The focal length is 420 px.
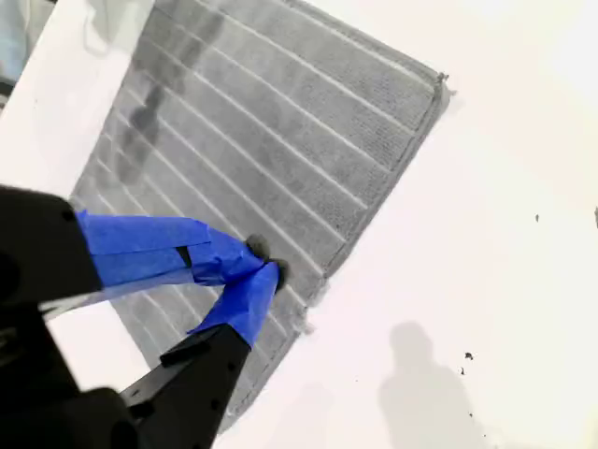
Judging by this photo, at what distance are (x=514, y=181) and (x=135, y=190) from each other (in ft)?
1.03

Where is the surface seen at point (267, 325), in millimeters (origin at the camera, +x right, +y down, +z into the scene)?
(-23, 68, 284)

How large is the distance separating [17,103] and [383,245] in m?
0.58

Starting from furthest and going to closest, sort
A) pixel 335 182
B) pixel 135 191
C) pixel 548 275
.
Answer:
pixel 135 191 → pixel 335 182 → pixel 548 275

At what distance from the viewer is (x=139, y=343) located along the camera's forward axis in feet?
1.18

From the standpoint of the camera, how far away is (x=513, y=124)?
0.21 m

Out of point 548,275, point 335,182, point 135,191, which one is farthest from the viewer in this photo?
point 135,191

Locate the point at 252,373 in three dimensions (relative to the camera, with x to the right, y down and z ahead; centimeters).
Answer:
(-3.4, 10.2, 28.8)

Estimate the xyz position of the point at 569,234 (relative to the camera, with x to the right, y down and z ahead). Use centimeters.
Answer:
(11.9, 0.5, 18.9)

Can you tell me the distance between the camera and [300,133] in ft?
0.92

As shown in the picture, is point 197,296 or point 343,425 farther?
point 197,296

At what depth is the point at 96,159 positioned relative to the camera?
1.418ft

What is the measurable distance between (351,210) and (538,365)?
12.2cm

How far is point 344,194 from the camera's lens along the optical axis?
0.26 m

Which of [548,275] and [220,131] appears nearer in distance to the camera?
[548,275]

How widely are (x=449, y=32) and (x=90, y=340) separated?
39.9cm

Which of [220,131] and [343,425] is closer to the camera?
[343,425]

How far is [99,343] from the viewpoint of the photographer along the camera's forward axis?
39.8 cm

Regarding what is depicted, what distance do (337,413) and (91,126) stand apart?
0.38m

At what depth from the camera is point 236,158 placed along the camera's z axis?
1.029ft

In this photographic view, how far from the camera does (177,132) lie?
1.172 feet

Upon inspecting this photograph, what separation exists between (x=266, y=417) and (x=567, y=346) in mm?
182

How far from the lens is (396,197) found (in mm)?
239
